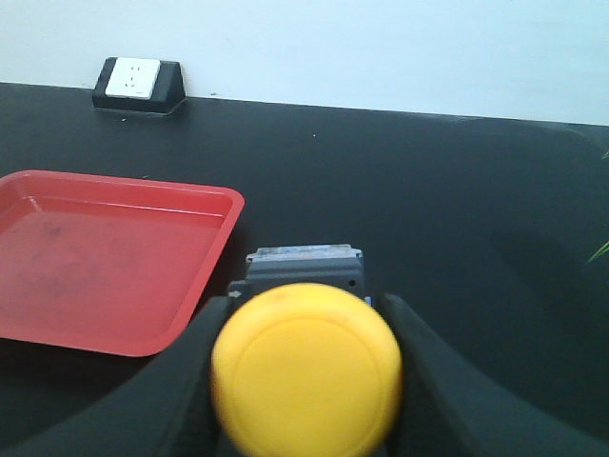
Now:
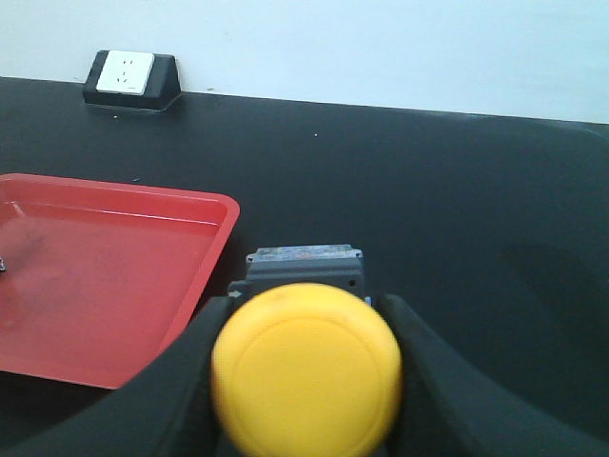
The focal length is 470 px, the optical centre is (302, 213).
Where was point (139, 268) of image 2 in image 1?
[150, 255]
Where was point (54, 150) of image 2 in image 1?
[67, 151]
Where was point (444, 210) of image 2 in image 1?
[435, 203]
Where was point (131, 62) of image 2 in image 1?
[139, 68]
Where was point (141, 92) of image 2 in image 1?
[148, 97]
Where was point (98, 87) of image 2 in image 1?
[107, 92]
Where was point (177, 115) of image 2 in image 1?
[182, 118]
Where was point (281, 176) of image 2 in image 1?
[281, 173]
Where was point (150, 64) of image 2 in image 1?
[157, 70]
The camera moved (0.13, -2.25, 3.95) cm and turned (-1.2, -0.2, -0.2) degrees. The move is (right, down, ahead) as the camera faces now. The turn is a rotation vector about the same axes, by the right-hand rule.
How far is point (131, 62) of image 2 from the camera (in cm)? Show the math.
Same point in image 1: (139, 68)
Lens distortion: small
Corrected for the turn = (139, 68) rotated by (1.2, 0.2, 0.2) degrees = (140, 57)
Parallax in x = 140 − 131 = 9 px, too small to triangulate
Depth by eye ≈ 84.8 cm
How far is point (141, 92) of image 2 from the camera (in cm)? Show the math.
Same point in image 1: (148, 97)
Lens distortion: small
Corrected for the turn = (148, 97) rotated by (1.2, 0.2, 0.2) degrees = (149, 86)
Parallax in x = 149 − 141 = 8 px, too small to triangulate
Depth by eye ≈ 82.1 cm
